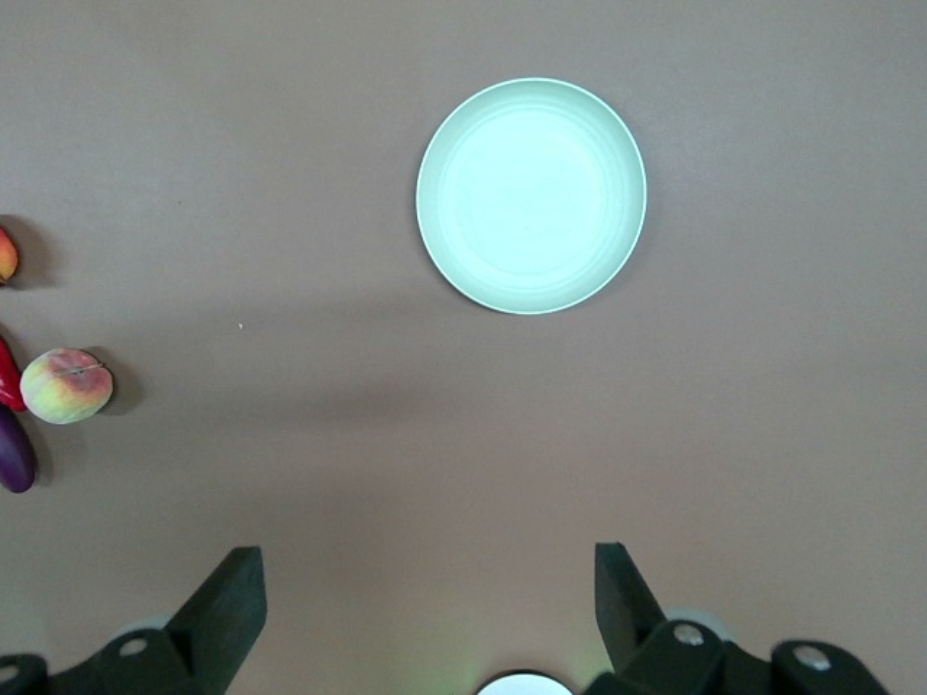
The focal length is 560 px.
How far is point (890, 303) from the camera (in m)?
0.570
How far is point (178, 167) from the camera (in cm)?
57.1
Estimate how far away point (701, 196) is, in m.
0.555
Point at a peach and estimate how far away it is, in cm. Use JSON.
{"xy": [65, 384], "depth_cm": 56.6}
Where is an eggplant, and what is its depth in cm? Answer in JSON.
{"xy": [18, 455], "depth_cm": 62.5}
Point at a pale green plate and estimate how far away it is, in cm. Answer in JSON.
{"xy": [532, 191], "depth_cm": 55.7}
